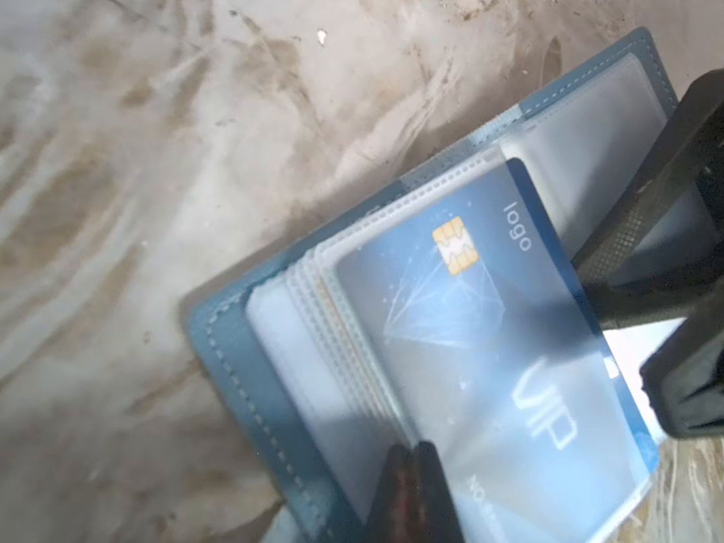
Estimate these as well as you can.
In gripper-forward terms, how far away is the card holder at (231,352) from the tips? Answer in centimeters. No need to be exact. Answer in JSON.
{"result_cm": 1}
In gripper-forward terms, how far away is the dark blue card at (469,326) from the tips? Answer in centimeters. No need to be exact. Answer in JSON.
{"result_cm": 2}
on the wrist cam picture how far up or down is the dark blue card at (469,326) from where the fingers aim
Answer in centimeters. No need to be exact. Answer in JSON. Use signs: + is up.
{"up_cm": 2}
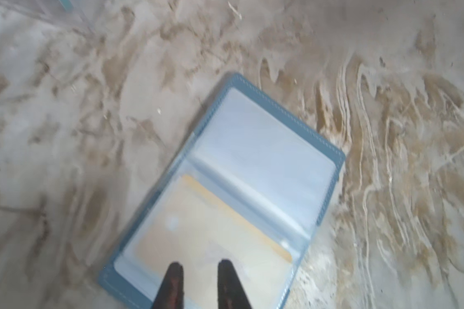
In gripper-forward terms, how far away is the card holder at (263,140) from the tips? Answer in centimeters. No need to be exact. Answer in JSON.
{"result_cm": 11}
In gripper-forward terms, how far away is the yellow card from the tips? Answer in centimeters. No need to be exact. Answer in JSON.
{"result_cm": 7}
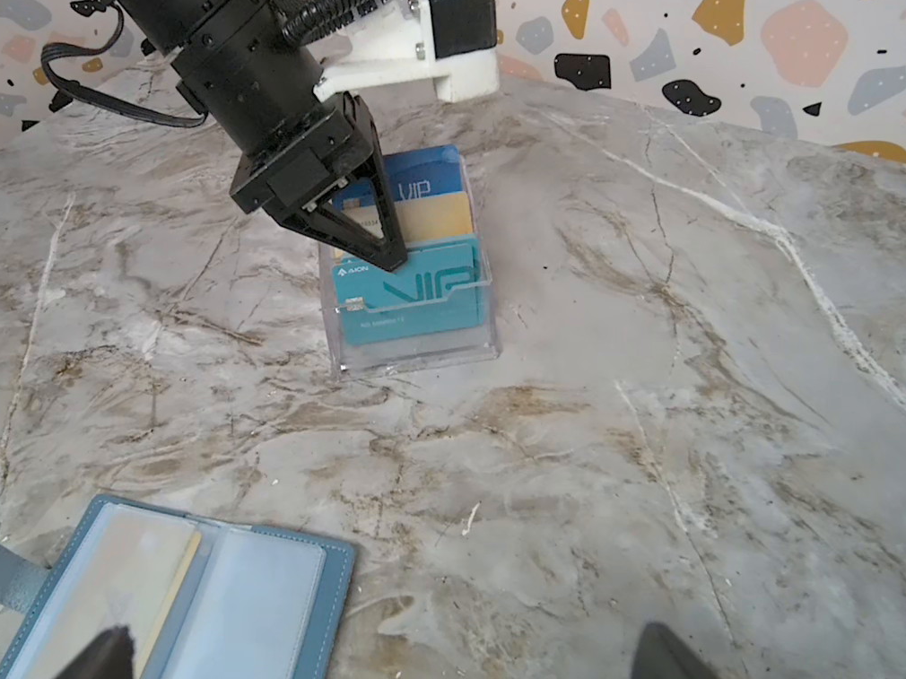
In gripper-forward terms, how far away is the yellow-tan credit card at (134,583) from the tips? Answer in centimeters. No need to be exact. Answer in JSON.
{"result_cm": 15}
